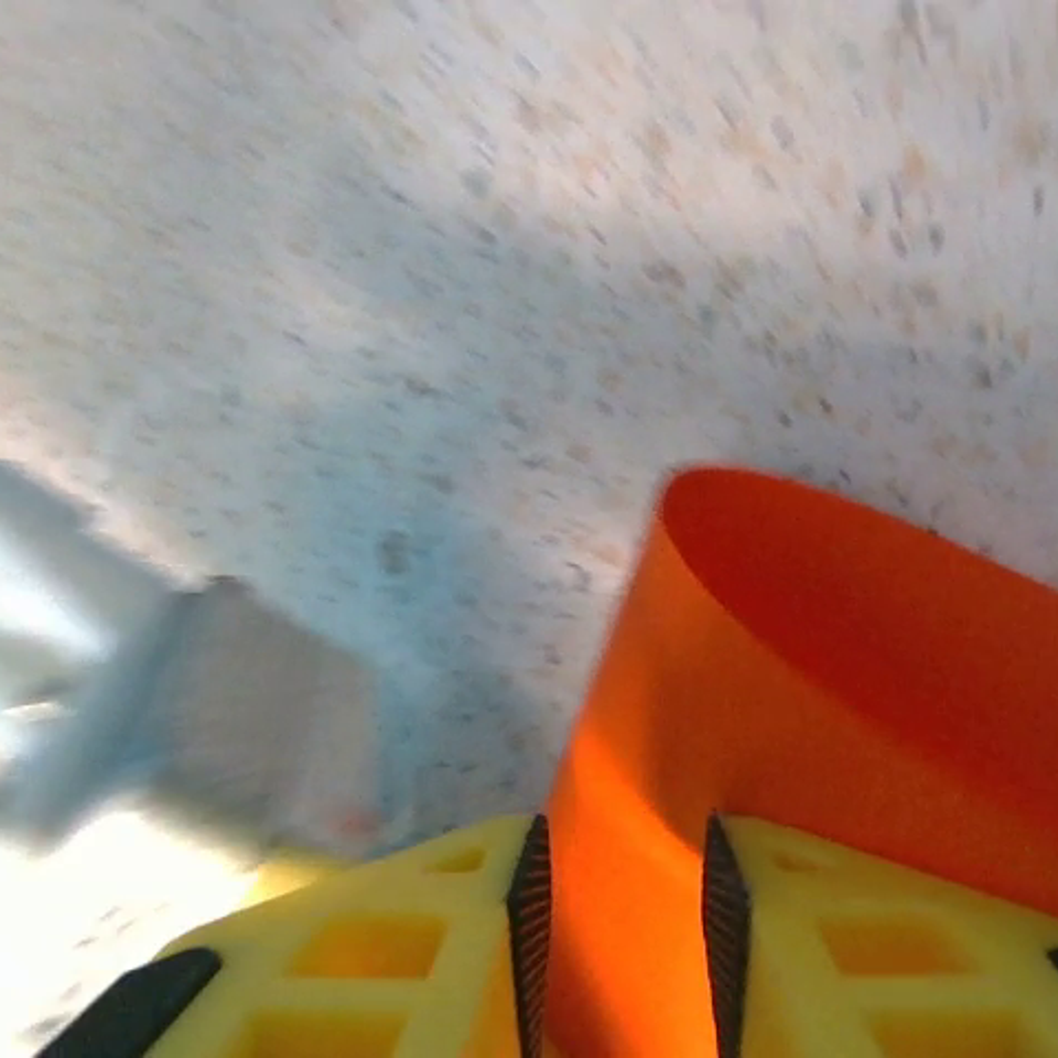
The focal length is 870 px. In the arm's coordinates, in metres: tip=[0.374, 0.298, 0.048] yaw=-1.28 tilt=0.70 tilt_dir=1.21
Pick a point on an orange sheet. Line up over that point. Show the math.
Orange sheet: at (823, 671)
Going straight down, the gripper lands at: (671, 829)
Gap right in the image: about 0.019 m
Gap up in the image: about 0.021 m
Image right, in the arm's axes = (cos(yaw), sin(yaw)) = (cos(-1.28), sin(-1.28)) = (0.287, -0.958)
Image up, in the arm's axes = (-sin(yaw), cos(yaw)) = (0.958, 0.287)
Move = gap right * image right + gap up * image up = 0.019 * (0.287, -0.958) + 0.021 * (0.958, 0.287) = (0.026, -0.012) m
Goal = tip + move = (0.374, 0.298) + (0.026, -0.012) = (0.400, 0.286) m
Distance to move = sqrt(0.026^2 + (-0.012)^2) = 0.029 m
Lined up already (within 0.02 m)? 0.029 >= 0.02, so no
